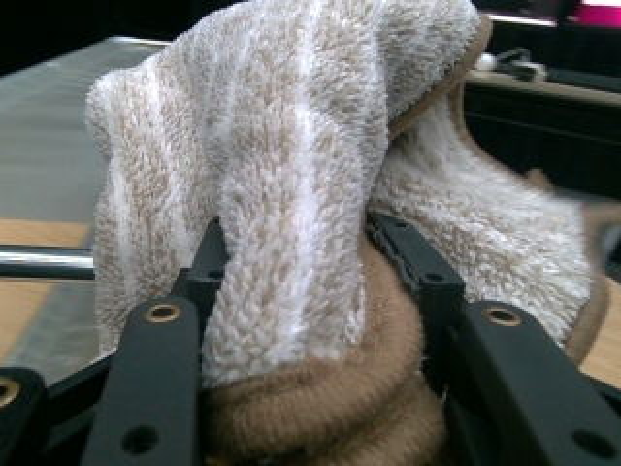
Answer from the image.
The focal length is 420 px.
I need to know which of point (x=200, y=206) and point (x=321, y=340) is farther from the camera.
Point (x=200, y=206).
Tell me: point (x=493, y=140) or point (x=521, y=346), which is nearer the camera?
Point (x=521, y=346).
Not the pixel distance, the real one: how far is point (x=321, y=340) from point (x=521, y=346)? A rough figure will do.
Approx. 3 centimeters.
How far away from the viewer does point (x=585, y=66) sit? A rough figure will do.
Approx. 145 centimeters.
Taking depth into account, what's the distance between point (x=402, y=404) and point (x=200, y=206)? A rough figure will do.
Approx. 6 centimeters.
What is the true 3D distance from point (x=585, y=66) to point (x=480, y=379)? A rough figure will do.
Approx. 173 centimeters.
Can you tell how far point (x=402, y=404) is from the camera? A rough figure will do.
Approx. 7 centimeters.
For this image, determine the depth of point (x=480, y=379). A rough figure will do.
Approx. 7 centimeters.
